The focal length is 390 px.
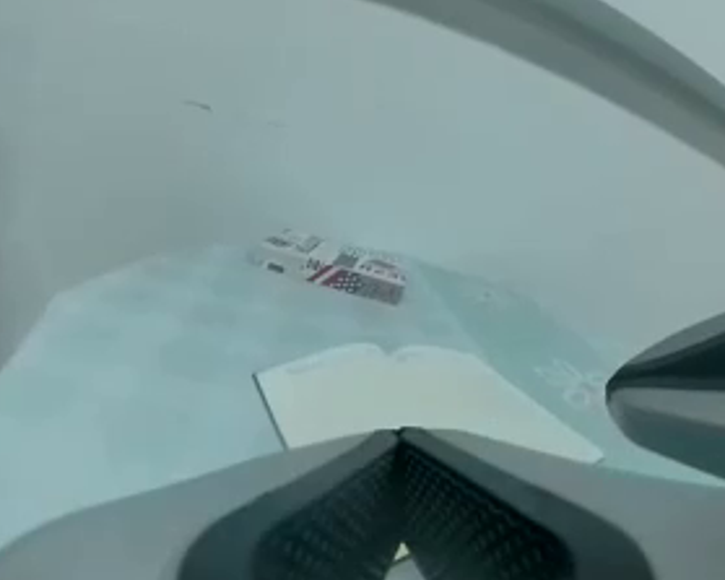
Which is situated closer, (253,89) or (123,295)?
(123,295)

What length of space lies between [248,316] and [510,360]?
0.364 m

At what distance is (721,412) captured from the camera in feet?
0.357

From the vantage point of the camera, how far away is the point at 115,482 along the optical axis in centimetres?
21.2

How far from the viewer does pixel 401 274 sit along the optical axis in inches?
27.28

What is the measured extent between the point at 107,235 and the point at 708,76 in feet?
5.475

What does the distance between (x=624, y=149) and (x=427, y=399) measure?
1.034m

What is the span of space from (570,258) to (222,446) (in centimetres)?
105.6

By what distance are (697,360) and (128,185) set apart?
3.414 ft

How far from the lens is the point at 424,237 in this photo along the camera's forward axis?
3.184 ft

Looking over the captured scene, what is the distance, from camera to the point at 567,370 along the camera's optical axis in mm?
548

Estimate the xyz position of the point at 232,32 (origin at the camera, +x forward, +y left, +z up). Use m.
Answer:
(0.767, 0.307, 0.585)

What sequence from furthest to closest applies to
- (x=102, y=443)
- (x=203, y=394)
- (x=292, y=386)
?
(x=292, y=386)
(x=203, y=394)
(x=102, y=443)

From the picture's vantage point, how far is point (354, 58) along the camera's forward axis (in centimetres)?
81.7

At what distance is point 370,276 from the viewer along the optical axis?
632 millimetres

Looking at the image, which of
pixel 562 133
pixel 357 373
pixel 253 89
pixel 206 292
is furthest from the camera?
pixel 562 133

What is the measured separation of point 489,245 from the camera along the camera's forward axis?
99.8cm

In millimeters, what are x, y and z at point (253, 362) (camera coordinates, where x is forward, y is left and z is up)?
(383, 108, -73)

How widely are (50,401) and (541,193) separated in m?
1.070

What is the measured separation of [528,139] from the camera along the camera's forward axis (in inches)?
36.26

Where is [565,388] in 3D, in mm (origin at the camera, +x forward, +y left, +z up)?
(487, -269, -137)

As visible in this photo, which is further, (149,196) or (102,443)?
(149,196)

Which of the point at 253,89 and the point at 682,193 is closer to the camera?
the point at 253,89
